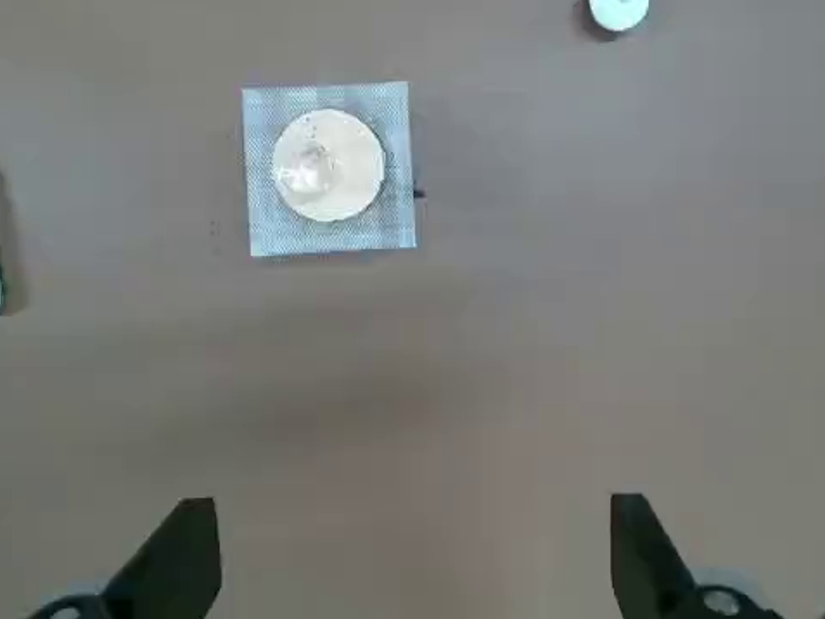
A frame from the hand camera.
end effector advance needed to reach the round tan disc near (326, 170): 35.4 cm
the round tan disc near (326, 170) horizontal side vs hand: left
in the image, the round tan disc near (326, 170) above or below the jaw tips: above
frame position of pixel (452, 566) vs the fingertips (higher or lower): lower
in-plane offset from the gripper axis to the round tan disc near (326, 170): left by 9.0 cm, up by 8.5 cm
